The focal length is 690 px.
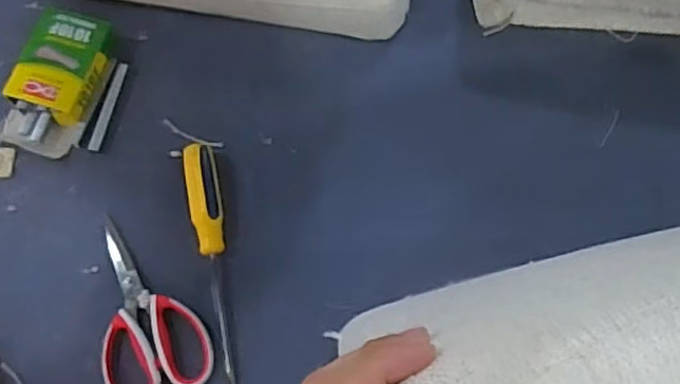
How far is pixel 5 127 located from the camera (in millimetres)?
740

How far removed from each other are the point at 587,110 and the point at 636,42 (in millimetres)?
106

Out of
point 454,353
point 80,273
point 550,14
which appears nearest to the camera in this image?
point 454,353

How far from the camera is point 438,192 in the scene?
73.0cm

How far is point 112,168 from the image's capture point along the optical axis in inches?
28.53

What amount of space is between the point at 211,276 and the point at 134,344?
9.4cm

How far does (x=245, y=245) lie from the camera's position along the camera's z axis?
692mm

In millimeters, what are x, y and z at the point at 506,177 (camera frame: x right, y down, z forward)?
(176, -16, 734)

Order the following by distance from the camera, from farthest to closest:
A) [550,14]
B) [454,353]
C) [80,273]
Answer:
[550,14]
[80,273]
[454,353]

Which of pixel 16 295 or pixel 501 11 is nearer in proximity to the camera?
pixel 16 295

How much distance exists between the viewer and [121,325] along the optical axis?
658 mm

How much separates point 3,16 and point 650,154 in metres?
0.736

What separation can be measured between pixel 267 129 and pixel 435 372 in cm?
52.1

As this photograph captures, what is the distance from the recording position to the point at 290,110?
2.470ft

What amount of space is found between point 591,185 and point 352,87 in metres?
0.274

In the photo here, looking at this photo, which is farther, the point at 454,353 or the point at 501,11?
the point at 501,11

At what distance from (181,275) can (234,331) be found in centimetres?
7.7

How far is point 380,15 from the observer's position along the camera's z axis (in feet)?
2.391

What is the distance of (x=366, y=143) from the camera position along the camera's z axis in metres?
0.743

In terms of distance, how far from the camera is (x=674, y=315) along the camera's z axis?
0.766 feet

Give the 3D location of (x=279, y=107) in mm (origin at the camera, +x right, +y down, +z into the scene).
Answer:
(-66, -92, 754)

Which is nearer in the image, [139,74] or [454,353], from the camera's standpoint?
[454,353]

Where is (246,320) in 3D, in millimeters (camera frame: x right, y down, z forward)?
(-90, 123, 668)
